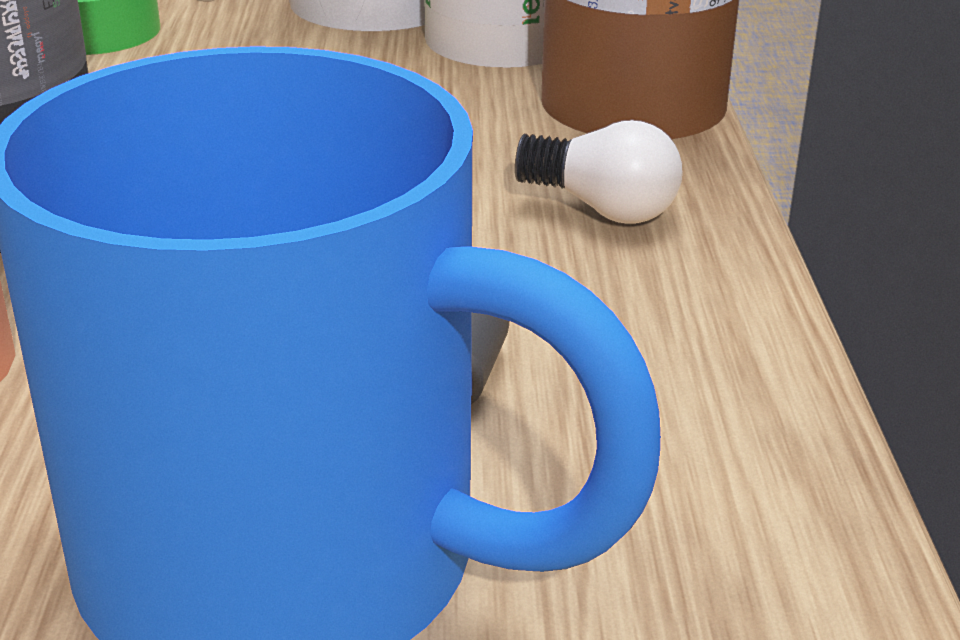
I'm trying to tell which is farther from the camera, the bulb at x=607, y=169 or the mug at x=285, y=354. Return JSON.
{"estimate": "bulb"}
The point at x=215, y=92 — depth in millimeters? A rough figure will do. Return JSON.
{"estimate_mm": 244}
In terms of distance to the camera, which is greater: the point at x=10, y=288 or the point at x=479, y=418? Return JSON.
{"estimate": "point at x=479, y=418"}
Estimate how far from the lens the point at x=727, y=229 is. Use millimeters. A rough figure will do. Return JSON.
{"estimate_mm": 365}
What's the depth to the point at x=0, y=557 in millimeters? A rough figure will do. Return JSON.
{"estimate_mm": 253}
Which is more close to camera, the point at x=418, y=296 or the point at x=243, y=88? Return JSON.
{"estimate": "point at x=418, y=296"}
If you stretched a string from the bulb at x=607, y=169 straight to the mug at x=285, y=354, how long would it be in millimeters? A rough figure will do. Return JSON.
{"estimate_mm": 176}
